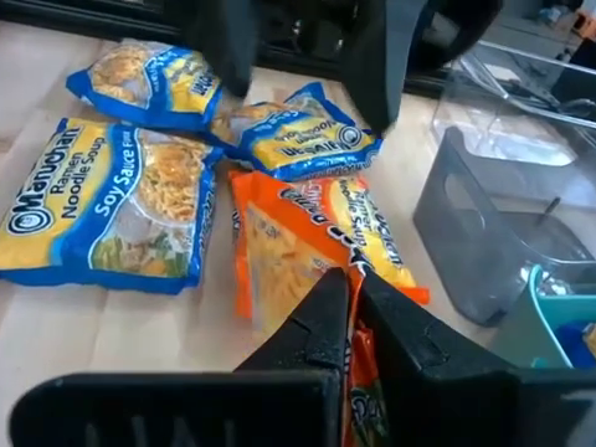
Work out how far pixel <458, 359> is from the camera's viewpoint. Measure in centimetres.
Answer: 6.1 centimeters
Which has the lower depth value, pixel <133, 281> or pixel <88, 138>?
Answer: pixel <133, 281>
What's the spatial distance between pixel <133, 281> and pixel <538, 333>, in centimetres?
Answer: 21.5 centimeters
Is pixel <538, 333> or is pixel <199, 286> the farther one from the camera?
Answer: pixel <199, 286>
